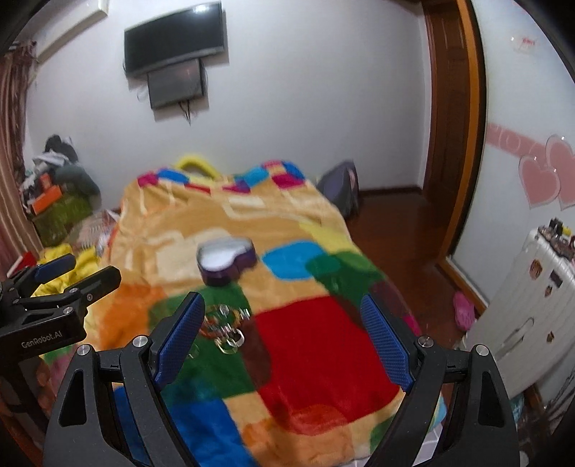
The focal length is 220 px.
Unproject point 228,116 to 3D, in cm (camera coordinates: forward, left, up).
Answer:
(133.9, 35.6, 83.0)

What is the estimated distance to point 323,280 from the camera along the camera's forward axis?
0.309 meters

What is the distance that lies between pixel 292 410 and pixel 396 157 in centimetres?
204.4

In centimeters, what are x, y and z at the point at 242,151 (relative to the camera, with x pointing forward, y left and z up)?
(149.3, 27.3, 61.8)

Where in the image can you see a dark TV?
(176, 36)

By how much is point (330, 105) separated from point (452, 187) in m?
1.195

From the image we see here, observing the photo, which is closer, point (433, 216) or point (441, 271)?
point (441, 271)

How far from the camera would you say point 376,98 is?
1385mm

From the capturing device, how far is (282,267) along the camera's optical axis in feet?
1.127

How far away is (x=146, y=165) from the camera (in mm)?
1392

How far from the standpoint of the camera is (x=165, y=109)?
1209 millimetres

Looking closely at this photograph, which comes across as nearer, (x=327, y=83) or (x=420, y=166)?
(x=327, y=83)

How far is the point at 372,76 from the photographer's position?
127.3 cm

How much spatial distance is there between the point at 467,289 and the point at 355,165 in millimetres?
1269

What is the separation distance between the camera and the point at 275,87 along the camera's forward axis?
1.270 meters

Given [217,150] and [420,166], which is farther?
[420,166]

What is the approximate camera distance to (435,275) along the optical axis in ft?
3.345

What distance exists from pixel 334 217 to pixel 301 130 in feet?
3.575
